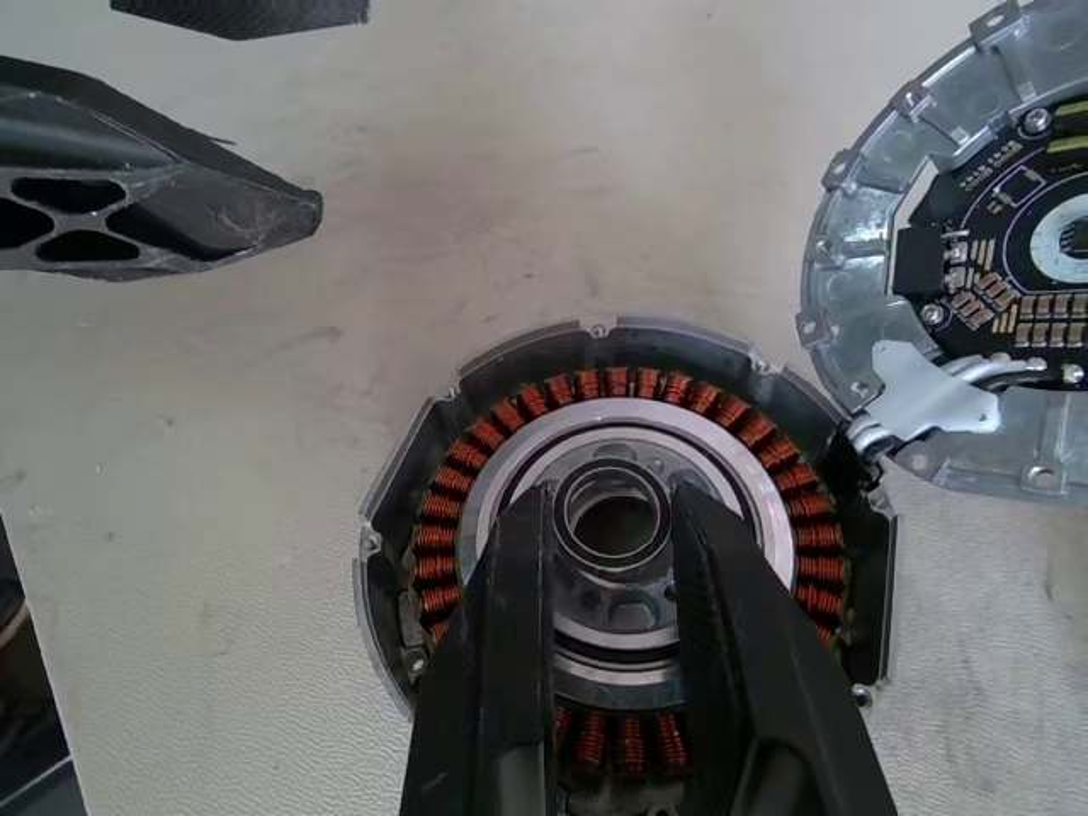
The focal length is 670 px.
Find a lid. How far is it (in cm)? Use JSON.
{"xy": [942, 318], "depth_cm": 11.0}
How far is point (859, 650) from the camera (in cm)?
10.2
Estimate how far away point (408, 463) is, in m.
0.112
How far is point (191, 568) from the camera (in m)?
0.133
